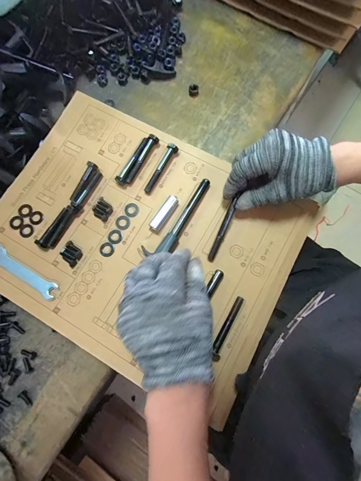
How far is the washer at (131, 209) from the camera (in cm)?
33.7
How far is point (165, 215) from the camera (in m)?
0.32
